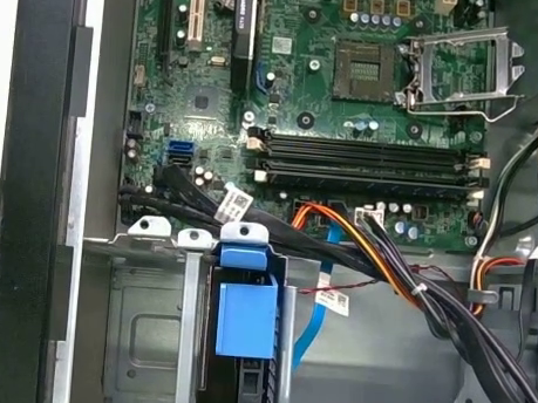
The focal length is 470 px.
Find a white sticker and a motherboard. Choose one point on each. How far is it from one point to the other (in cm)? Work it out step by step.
White sticker: pixel (334, 300), depth ≈ 27.3 cm
Motherboard: pixel (274, 80), depth ≈ 31.6 cm
Offset across the image ≈ 15.0 cm
Depth offset = 31.6 − 27.3 = 4.3 cm
Total distance = √(offset across the image² + depth offset²) = √(15.0² + 4.3²) = 15.6 cm
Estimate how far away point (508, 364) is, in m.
0.228
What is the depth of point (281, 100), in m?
0.316
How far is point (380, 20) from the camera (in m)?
0.319
